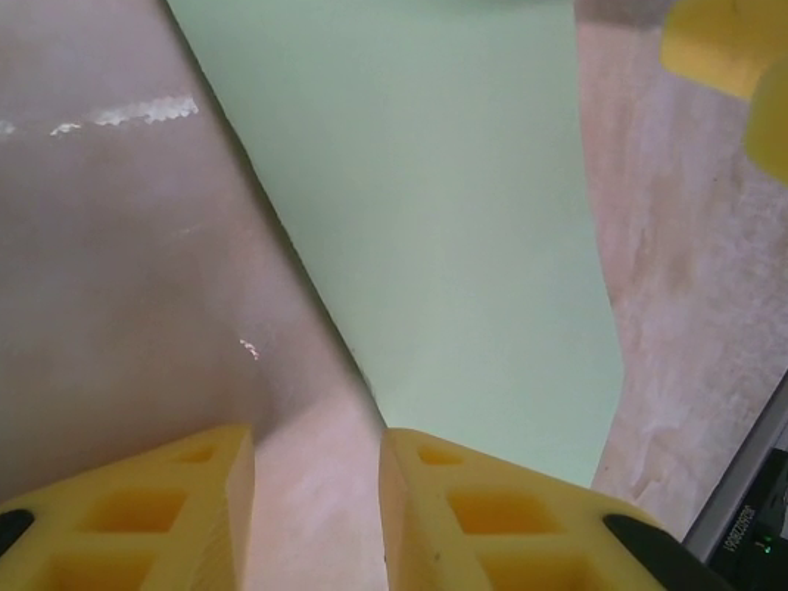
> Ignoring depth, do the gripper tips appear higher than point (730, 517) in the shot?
Yes.
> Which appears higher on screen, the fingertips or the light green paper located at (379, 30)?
In the 2D image, the light green paper located at (379, 30) appears higher than the fingertips.
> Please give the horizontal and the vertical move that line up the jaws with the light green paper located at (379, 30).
0.011 m to the right and 0.061 m up, roughly.
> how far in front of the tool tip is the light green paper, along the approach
0.040 m in the pointing direction.
